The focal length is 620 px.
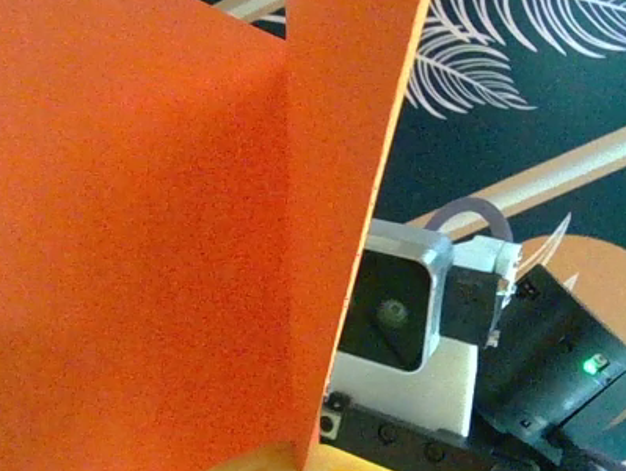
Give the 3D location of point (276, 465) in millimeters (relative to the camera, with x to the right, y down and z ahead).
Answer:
(-5, 31, 82)

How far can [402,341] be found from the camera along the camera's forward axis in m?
0.202

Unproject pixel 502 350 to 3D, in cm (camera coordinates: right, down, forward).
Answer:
(8.0, 4.9, 26.5)

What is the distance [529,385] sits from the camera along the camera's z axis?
0.258 m

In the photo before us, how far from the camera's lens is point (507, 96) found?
2.487 feet

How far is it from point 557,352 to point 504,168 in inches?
20.84

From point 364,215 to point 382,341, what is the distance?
0.127m

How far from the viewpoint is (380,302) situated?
0.200 meters

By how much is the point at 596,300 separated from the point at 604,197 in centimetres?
12.1

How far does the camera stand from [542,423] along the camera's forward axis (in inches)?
10.30

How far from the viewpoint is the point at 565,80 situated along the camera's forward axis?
752mm

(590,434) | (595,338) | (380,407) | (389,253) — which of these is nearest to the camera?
(389,253)

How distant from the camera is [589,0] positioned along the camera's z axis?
2.470 ft

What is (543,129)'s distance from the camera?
75.2 centimetres

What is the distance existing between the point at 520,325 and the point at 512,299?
0.043 ft

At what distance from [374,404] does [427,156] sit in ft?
1.884

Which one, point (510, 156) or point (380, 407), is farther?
point (510, 156)

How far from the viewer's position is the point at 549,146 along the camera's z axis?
0.750m

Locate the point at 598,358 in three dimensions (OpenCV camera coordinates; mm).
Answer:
(115, 50, 255)

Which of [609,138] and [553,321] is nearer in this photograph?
[553,321]

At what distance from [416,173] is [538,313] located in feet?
1.682

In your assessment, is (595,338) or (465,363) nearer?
(465,363)

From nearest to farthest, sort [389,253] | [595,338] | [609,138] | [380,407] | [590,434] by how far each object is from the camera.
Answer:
[389,253]
[380,407]
[595,338]
[590,434]
[609,138]
